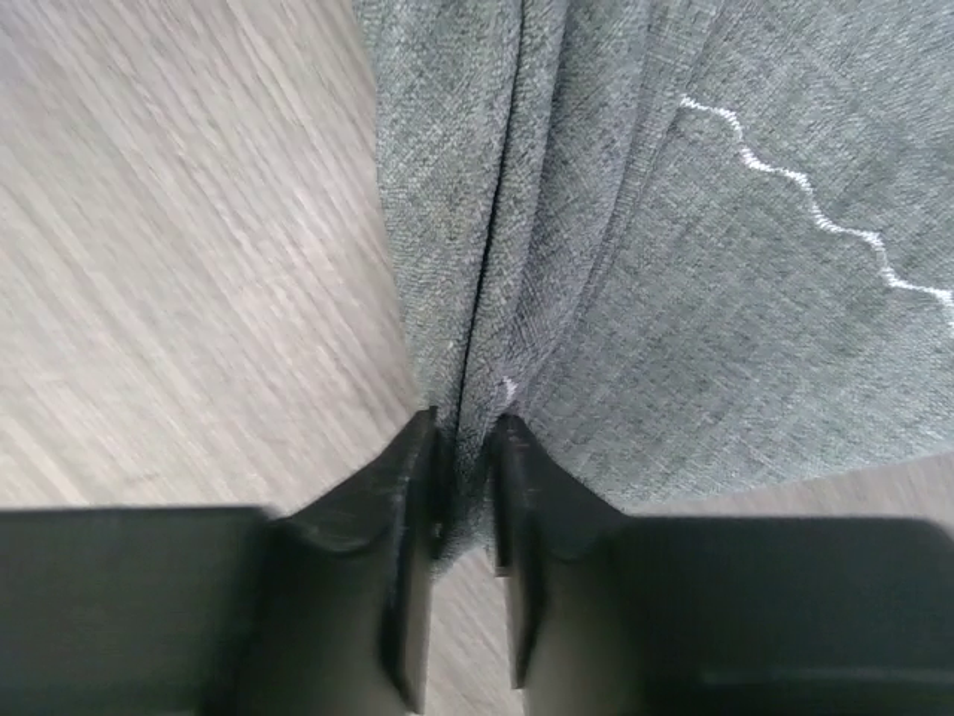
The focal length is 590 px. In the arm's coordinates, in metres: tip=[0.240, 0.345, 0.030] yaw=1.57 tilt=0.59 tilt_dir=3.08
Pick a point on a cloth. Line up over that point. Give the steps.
Cloth: pixel (671, 220)
Where the gripper would land: (468, 427)
Gap right in the picture ≈ 0.051 m
Gap up in the picture ≈ 0.051 m
Picture right, in the arm's axes = (cos(yaw), sin(yaw)) = (cos(1.57), sin(1.57)) = (0.001, 1.000)
Picture up, in the arm's axes = (-sin(yaw), cos(yaw)) = (-1.000, 0.001)
Move = gap right × picture right + gap up × picture up = 0.051 × (0.001, 1.000) + 0.051 × (-1.000, 0.001) = (-0.051, 0.051) m
Target = tip + move = (0.240, 0.345) + (-0.051, 0.051) = (0.189, 0.396) m
Distance to move = √((-0.051)² + 0.051²) = 0.072 m
Already lined up (within 0.02 m)? 0.072 ≥ 0.02, so no
